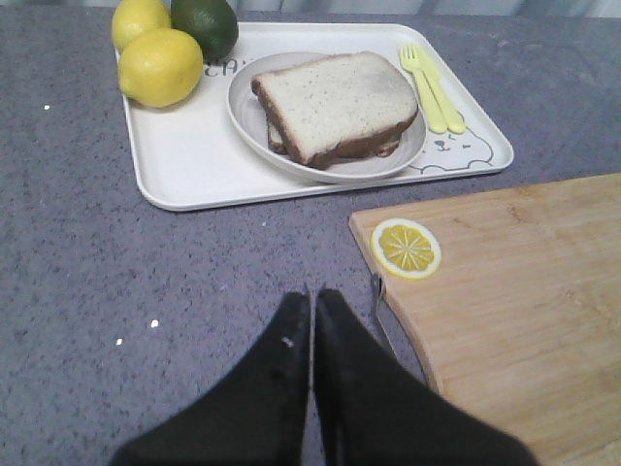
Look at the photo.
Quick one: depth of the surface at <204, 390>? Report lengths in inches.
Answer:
Approx. 11.8 in.
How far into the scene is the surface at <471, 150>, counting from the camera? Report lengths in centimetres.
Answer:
Approx. 50.2 cm.
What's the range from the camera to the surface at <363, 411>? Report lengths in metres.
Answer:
Approx. 0.066 m.
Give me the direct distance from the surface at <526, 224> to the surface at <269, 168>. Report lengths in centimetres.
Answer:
Approx. 23.5 cm.
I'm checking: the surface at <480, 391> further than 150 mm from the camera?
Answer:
Yes.
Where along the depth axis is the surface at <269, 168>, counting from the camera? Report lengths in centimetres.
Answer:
Approx. 43.1 cm.
